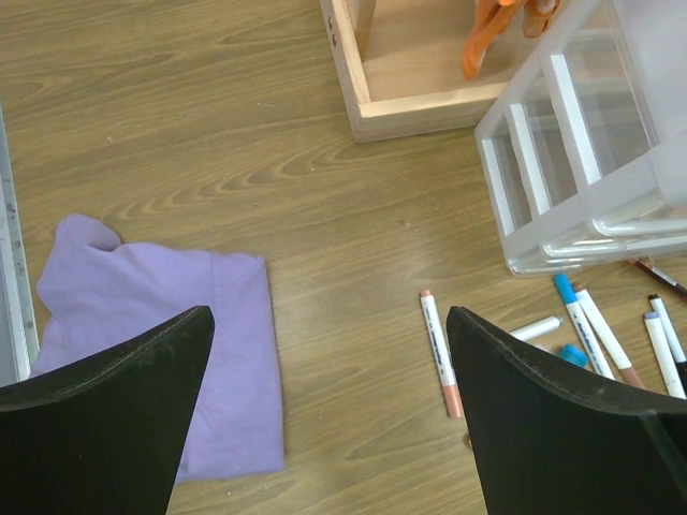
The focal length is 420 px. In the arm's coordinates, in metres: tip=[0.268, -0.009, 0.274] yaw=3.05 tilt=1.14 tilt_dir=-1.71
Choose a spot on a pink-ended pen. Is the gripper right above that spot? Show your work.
Pink-ended pen: pixel (427, 308)
Spot straight below the gripper: (316, 354)
Error right in the image ≈ 0.108 m
Error up in the image ≈ 0.043 m
Image right, in the arm's axes = (cos(yaw), sin(yaw)) = (cos(3.05), sin(3.05)) = (-0.996, 0.091)
Image up, in the arm's axes = (-sin(yaw), cos(yaw)) = (-0.091, -0.996)
Move = error right × image right + error up × image up = 0.108 × (-0.996, 0.091) + 0.043 × (-0.091, -0.996) = (-0.111, -0.033) m
Target = tip + move = (0.268, -0.009) + (-0.111, -0.033) = (0.157, -0.042) m
Distance to move = √((-0.111)² + (-0.033)²) = 0.116 m
Lined up (within 0.02 m)? 0.116 ≥ 0.02, so no
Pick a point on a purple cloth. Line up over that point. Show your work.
Purple cloth: pixel (105, 290)
Spot straight below the gripper: (316, 354)
Error right in the image ≈ -0.179 m
Error up in the image ≈ 0.051 m
Image right, in the arm's axes = (cos(yaw), sin(yaw)) = (cos(3.05), sin(3.05)) = (-0.996, 0.091)
Image up, in the arm's axes = (-sin(yaw), cos(yaw)) = (-0.091, -0.996)
Move = error right × image right + error up × image up = -0.179 × (-0.996, 0.091) + 0.051 × (-0.091, -0.996) = (0.174, -0.067) m
Target = tip + move = (0.268, -0.009) + (0.174, -0.067) = (0.442, -0.076) m
Distance to move = √(0.174² + (-0.067)²) = 0.186 m
Lined up before the move (within 0.02 m)? 0.186 ≥ 0.02, so no
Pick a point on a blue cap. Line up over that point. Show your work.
Blue cap: pixel (561, 281)
Spot straight below the gripper: (316, 354)
Error right in the image ≈ 0.250 m
Error up in the image ≈ 0.072 m
Image right, in the arm's axes = (cos(yaw), sin(yaw)) = (cos(3.05), sin(3.05)) = (-0.996, 0.091)
Image up, in the arm's axes = (-sin(yaw), cos(yaw)) = (-0.091, -0.996)
Move = error right × image right + error up × image up = 0.250 × (-0.996, 0.091) + 0.072 × (-0.091, -0.996) = (-0.256, -0.049) m
Target = tip + move = (0.268, -0.009) + (-0.256, -0.049) = (0.012, -0.058) m
Distance to move = √((-0.256)² + (-0.049)²) = 0.261 m
Lined up before the move (within 0.02 m)? 0.261 ≥ 0.02, so no
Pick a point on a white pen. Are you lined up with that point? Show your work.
White pen: pixel (587, 338)
Spot straight below the gripper: (316, 354)
Error right in the image ≈ 0.271 m
Error up in the image ≈ 0.014 m
Image right, in the arm's axes = (cos(yaw), sin(yaw)) = (cos(3.05), sin(3.05)) = (-0.996, 0.091)
Image up, in the arm's axes = (-sin(yaw), cos(yaw)) = (-0.091, -0.996)
Move = error right × image right + error up × image up = 0.271 × (-0.996, 0.091) + 0.014 × (-0.091, -0.996) = (-0.271, 0.011) m
Target = tip + move = (0.268, -0.009) + (-0.271, 0.011) = (-0.003, 0.002) m
Distance to move = √((-0.271)² + 0.011²) = 0.271 m
Lined up (within 0.02 m)? 0.271 ≥ 0.02, so no
